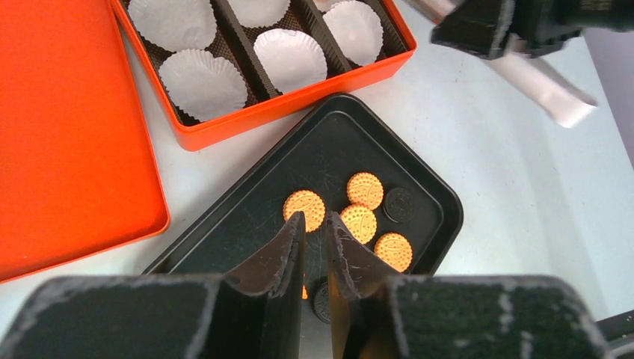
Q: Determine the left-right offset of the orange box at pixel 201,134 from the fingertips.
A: About 11.6 cm to the left.
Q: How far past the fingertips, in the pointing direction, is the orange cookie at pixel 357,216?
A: 12.5 cm or so.
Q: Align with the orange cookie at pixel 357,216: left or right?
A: Easy: right.
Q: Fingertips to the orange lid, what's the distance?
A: 27.7 cm from the fingertips.
